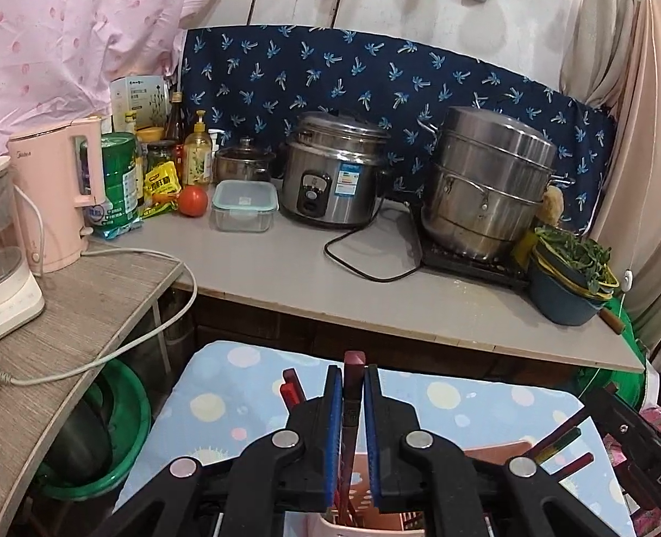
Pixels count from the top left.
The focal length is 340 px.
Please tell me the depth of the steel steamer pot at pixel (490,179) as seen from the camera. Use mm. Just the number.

611

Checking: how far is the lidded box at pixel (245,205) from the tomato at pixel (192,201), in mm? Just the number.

151

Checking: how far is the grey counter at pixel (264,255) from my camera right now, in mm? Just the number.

660

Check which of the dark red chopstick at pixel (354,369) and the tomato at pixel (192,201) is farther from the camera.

tomato

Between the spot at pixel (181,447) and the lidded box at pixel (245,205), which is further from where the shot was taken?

lidded box at pixel (245,205)

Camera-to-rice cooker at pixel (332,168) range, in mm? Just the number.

722

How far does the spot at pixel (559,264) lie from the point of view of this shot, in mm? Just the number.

585

